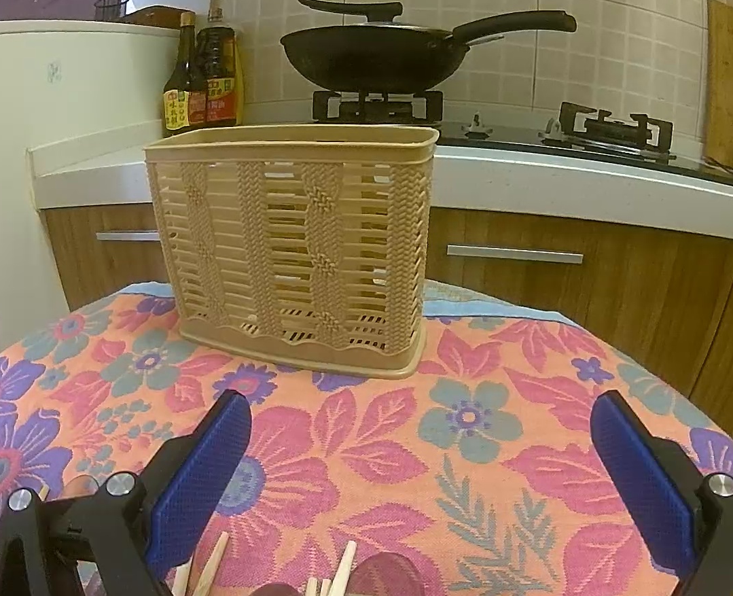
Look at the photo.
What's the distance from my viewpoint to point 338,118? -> 25.3 inches
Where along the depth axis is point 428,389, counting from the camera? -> 9.8 inches
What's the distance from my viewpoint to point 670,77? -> 27.6 inches
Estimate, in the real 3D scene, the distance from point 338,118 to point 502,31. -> 12.0 inches
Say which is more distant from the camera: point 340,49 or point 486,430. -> Point 340,49
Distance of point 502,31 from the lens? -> 17.1 inches
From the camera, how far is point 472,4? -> 29.5 inches
